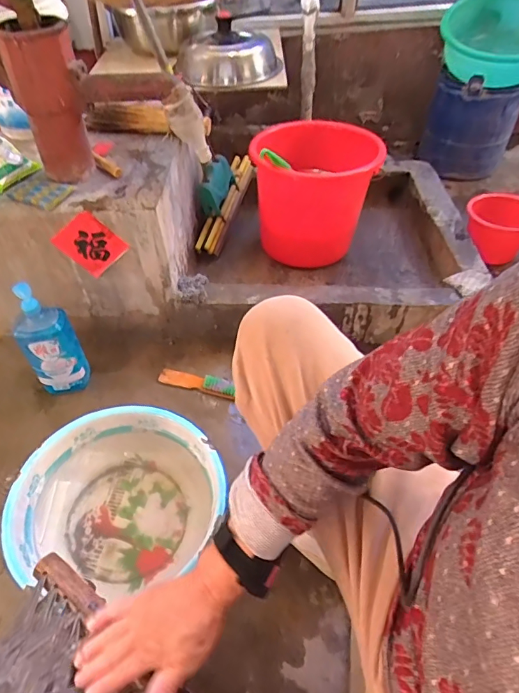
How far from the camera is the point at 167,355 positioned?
3.650ft

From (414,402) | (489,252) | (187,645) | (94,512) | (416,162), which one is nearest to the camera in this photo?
(414,402)

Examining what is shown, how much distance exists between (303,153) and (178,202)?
1.385 ft

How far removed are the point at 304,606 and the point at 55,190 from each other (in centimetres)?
93.3

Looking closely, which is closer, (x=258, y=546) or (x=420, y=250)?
(x=258, y=546)

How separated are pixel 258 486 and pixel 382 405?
15.1 cm

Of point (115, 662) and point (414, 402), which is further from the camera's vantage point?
point (115, 662)

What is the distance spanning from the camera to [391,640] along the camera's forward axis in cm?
35.4

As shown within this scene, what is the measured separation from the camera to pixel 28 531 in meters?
0.701

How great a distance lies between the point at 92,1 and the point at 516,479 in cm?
195.8

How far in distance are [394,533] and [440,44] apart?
2004 millimetres

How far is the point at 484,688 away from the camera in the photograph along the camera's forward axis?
237 mm

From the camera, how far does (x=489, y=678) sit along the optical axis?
23.3 cm

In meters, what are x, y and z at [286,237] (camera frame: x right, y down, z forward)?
(0.069, -0.291, 1.234)

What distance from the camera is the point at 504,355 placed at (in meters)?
0.252

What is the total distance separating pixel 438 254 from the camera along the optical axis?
1.323 meters

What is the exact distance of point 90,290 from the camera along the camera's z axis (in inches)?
40.44

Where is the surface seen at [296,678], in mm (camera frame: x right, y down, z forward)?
(54, 495, 647)

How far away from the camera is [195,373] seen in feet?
3.540

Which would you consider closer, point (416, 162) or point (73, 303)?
point (73, 303)

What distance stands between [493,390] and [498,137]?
1768mm

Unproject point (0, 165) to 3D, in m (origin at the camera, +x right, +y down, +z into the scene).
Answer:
(-0.566, -0.394, 0.946)

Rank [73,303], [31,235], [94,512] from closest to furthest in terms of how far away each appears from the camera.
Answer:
[94,512]
[31,235]
[73,303]
